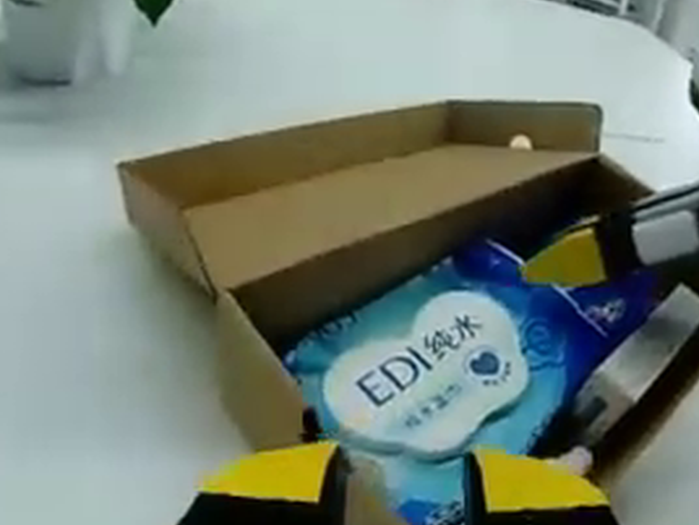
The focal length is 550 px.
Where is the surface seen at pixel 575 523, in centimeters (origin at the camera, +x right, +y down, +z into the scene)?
(3.3, 4.1, 7.3)

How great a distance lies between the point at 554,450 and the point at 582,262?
4.04 inches

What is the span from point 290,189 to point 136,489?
0.22 meters

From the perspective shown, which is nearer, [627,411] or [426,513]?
[426,513]

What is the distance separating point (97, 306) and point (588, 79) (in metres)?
0.72

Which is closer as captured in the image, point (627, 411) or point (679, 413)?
point (627, 411)

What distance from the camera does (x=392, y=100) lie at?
56.1 cm

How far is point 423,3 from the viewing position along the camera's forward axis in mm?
843

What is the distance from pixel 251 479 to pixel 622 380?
0.22 m

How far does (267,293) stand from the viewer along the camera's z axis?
0.23 metres

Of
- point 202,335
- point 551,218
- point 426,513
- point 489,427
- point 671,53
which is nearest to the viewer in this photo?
point 426,513

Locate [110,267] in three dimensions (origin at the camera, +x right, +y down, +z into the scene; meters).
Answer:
(-0.155, 0.007, 0.334)

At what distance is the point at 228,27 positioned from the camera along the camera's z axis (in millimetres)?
638

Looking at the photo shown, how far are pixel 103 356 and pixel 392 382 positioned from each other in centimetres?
16.2

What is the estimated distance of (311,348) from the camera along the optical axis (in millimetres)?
269

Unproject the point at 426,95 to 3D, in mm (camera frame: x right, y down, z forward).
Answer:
(84, -183, 583)

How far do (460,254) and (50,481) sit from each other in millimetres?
258

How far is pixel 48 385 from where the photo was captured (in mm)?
266

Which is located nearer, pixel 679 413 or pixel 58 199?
pixel 679 413

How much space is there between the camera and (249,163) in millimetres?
376

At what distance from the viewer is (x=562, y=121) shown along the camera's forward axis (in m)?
0.39

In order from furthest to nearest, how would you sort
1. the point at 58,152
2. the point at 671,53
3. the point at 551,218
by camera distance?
1. the point at 671,53
2. the point at 58,152
3. the point at 551,218

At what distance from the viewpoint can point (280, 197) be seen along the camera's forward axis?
361 mm
